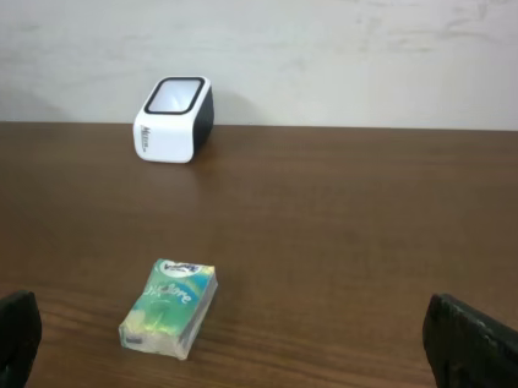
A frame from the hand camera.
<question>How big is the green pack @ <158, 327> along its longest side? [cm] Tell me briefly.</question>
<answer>In real life, the green pack @ <158, 327> is about 7.0 centimetres long.</answer>
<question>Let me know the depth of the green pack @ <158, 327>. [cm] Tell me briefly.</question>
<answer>The estimated depth of the green pack @ <158, 327> from the camera is 27.6 centimetres.</answer>
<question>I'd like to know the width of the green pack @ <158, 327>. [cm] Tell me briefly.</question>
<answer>The green pack @ <158, 327> is roughly 5.0 centimetres across.</answer>
